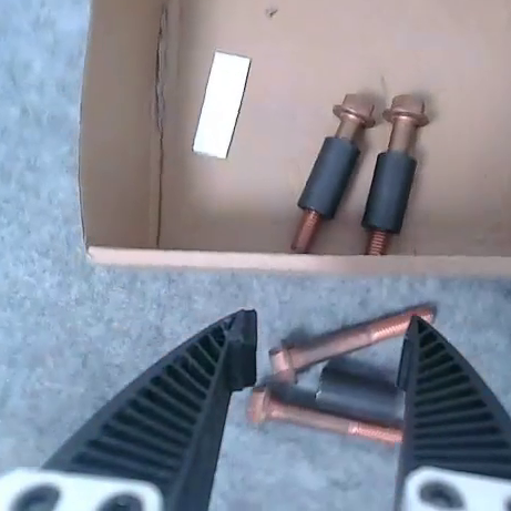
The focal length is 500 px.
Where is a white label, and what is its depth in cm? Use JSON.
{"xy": [223, 104], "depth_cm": 24.1}
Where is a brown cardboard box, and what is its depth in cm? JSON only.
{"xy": [122, 144], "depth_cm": 20.9}
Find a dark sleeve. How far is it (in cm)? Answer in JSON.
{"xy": [360, 387], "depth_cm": 21.3}
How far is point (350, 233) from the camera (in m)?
0.232
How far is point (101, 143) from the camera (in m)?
0.195
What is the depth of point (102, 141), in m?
0.196
